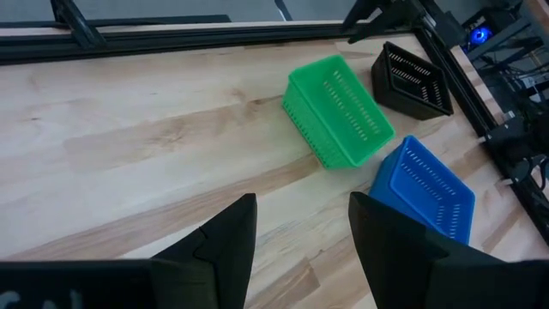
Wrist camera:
Question: How far away from the viewer does the green basket at pixel (328,103) sit?
A) 18 in B) 12 in
Answer: A

Question: Identify whether the blue basket at pixel (418,187) is left or right of the gripper in the image.
A) right B) left
Answer: A

Question: Is the tool tip left of the green basket at pixel (328,103)?
A) Yes B) No
Answer: A

Question: Tell me the distance from the viewpoint to the blue basket at pixel (418,187).
A) 11 in B) 32 in C) 19 in
Answer: C

